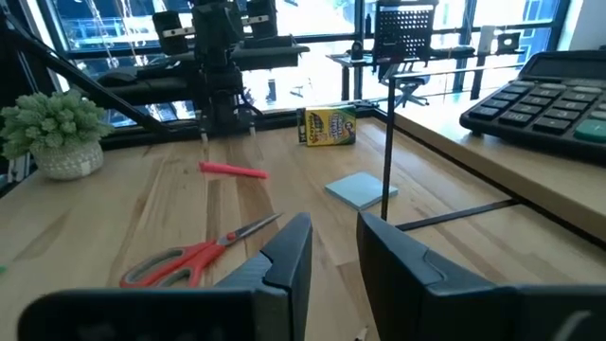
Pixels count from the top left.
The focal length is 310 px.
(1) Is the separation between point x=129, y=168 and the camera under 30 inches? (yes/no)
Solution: Yes.
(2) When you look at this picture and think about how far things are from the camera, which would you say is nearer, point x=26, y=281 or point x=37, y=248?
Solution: Point x=26, y=281 is the nearer one.
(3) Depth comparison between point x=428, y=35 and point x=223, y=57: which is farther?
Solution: Farther: point x=428, y=35
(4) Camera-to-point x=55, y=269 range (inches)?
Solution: About 12.9 inches.
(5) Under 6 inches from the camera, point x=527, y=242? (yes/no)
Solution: No.
